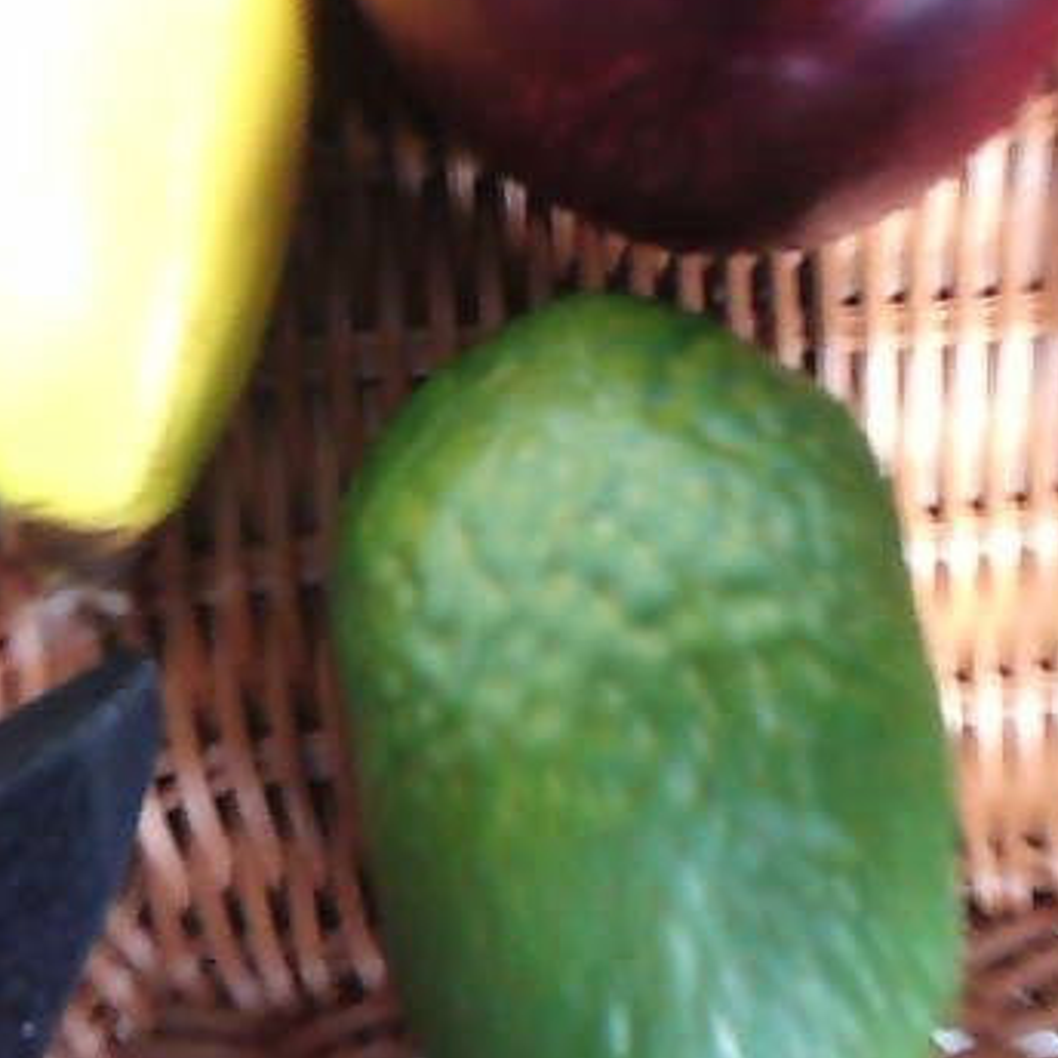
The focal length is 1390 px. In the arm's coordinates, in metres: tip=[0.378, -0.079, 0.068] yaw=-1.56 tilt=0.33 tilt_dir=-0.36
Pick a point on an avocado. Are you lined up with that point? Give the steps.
Avocado: at (641, 687)
Going straight down, the gripper lands at: (693, 681)
Error right in the image ≈ -0.006 m
Error up in the image ≈ 0.006 m
Image right, in the arm's axes = (cos(yaw), sin(yaw)) = (cos(-1.56), sin(-1.56)) = (0.011, -1.000)
Image up, in the arm's axes = (-sin(yaw), cos(yaw)) = (1.000, 0.011)
Move = error right * image right + error up * image up = -0.006 * (0.011, -1.000) + 0.006 * (1.000, 0.011) = (0.006, 0.006) m
Target = tip + move = (0.378, -0.079) + (0.006, 0.006) = (0.384, -0.073) m
Distance to move = sqrt(0.006^2 + 0.006^2) = 0.008 m
Lined up (within 0.02 m)? 0.008 < 0.02, so yes
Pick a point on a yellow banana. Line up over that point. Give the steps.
Yellow banana: at (44, 38)
Going straight down, the gripper lands at: (693, 681)
Error right in the image ≈ -0.051 m
Error up in the image ≈ 0.056 m
Image right, in the arm's axes = (cos(yaw), sin(yaw)) = (cos(-1.56), sin(-1.56)) = (0.011, -1.000)
Image up, in the arm's axes = (-sin(yaw), cos(yaw)) = (1.000, 0.011)
Move = error right * image right + error up * image up = -0.051 * (0.011, -1.000) + 0.056 * (1.000, 0.011) = (0.055, 0.052) m
Target = tip + move = (0.378, -0.079) + (0.055, 0.052) = (0.433, -0.027) m
Distance to move = sqrt(0.055^2 + 0.052^2) = 0.076 m
Lined up to begin with (within 0.02 m)? 0.076 >= 0.02, so no
